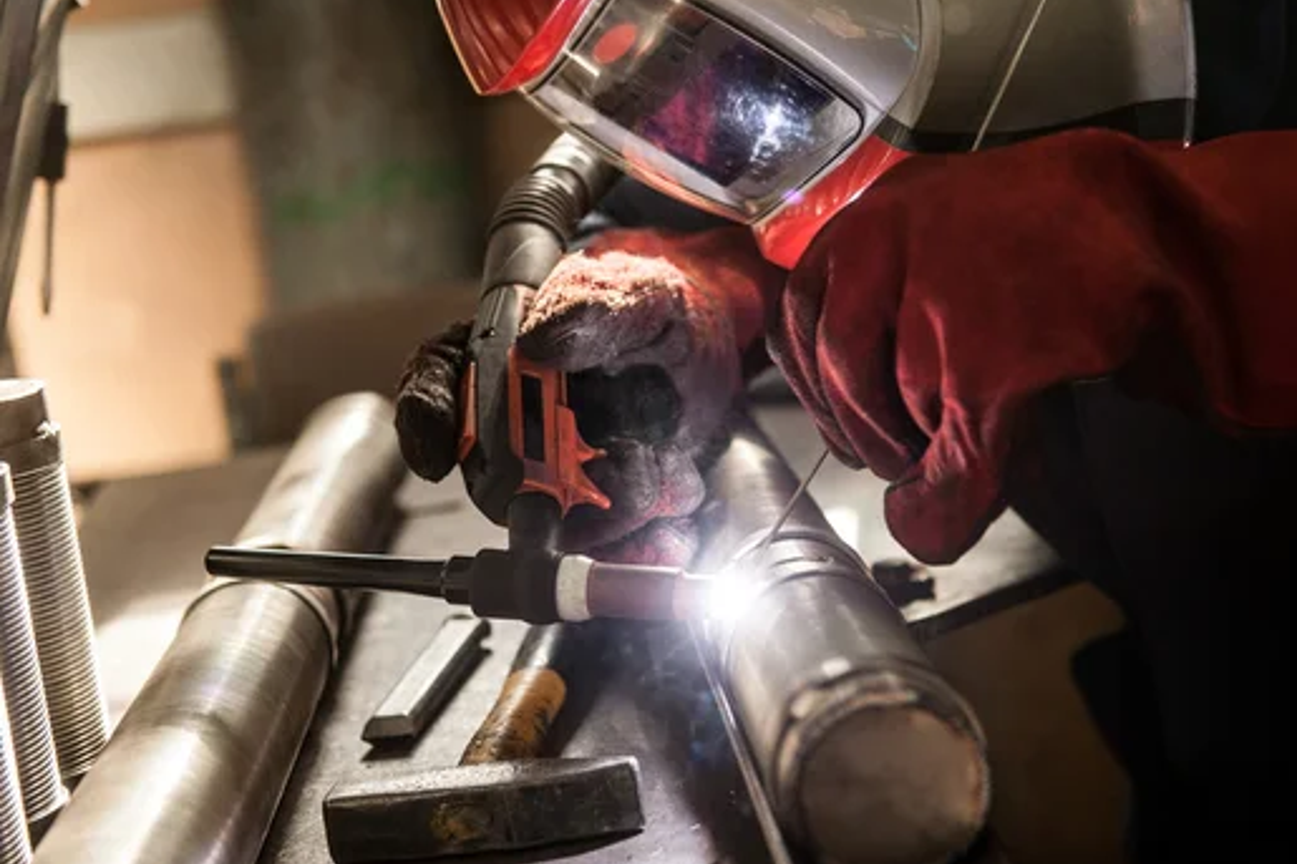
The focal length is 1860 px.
From the lens, pixel (x=313, y=756) is about 64 centimeters away.
The distance separating pixel (x=897, y=64) and the helmet visor at (x=698, y=104) is roughly 7 centimeters.
Seen from the camera, the hammer lies at a depth of 57 centimeters.
Between pixel (x=1051, y=175) and the helmet visor, the more distant from the lens is the helmet visor.
Along the camera's viewing axis, pixel (x=897, y=64) is 59 centimeters out.
From the hammer at (x=494, y=779) to pixel (x=1051, y=175) it is 25 centimeters.
In the real scene, pixel (x=625, y=437) and pixel (x=313, y=756) are separated by 15 centimeters, point to point.
